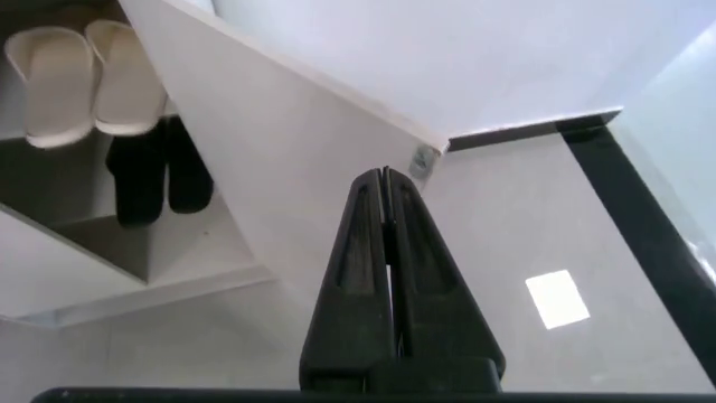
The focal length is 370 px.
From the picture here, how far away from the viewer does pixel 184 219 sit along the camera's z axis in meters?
0.900

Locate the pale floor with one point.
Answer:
(537, 224)

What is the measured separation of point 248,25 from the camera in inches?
25.41

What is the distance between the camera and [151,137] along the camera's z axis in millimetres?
708
